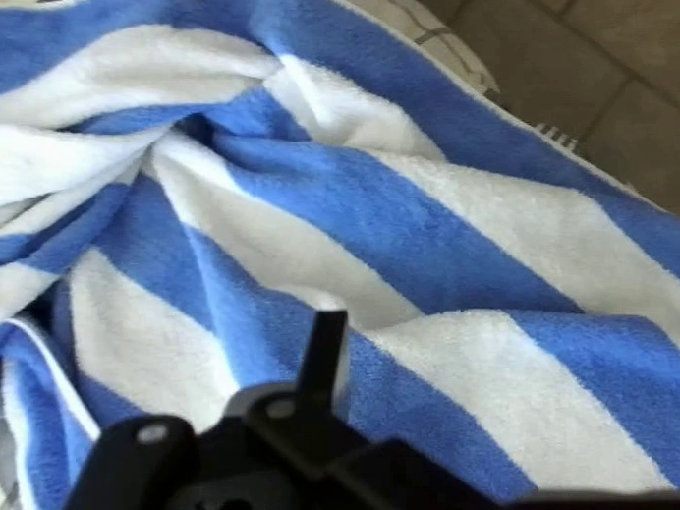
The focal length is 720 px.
depth reading for pixel (453, 314) (cm): 45.3
depth reading for pixel (581, 367) (cm): 45.8
depth reading for pixel (281, 443) (cm): 10.9
depth reading for pixel (330, 123) (cm): 47.5
depth reading for pixel (534, 14) (cm): 115.0
